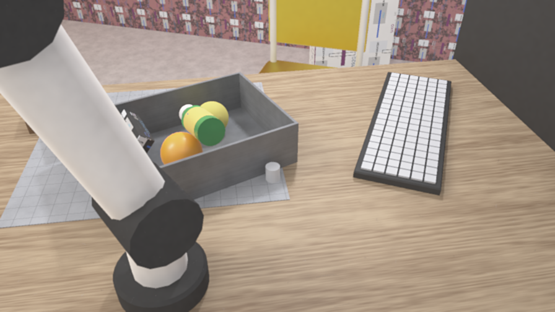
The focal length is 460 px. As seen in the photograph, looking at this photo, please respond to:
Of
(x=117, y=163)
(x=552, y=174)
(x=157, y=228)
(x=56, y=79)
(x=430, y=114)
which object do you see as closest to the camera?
(x=56, y=79)

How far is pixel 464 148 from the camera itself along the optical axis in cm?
77.6

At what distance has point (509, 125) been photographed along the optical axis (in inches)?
32.80

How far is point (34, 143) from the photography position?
792 mm

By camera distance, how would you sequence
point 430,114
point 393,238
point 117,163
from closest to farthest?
point 117,163 → point 393,238 → point 430,114

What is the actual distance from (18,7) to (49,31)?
2.3 cm

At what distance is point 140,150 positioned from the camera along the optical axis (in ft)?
1.382

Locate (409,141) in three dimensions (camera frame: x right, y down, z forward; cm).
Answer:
(22.0, -2.4, 76.4)

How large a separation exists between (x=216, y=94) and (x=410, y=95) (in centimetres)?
37.3

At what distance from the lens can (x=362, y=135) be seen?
31.79 inches

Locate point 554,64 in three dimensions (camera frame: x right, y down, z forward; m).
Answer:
(0.452, -0.150, 0.751)

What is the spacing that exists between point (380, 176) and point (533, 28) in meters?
0.391

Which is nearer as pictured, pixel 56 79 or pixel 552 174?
pixel 56 79

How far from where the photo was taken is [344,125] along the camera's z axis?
0.834 m

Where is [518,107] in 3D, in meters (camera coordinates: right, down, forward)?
(0.446, -0.090, 0.849)

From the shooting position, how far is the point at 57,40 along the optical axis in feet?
1.054

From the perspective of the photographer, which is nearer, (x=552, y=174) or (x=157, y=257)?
(x=157, y=257)

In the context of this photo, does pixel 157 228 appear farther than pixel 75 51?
Yes

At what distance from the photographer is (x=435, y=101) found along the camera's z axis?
870 millimetres

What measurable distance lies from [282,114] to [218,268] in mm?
273

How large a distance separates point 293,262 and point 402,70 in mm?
595

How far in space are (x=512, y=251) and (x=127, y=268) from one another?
48.2cm

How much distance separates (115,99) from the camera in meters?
0.907
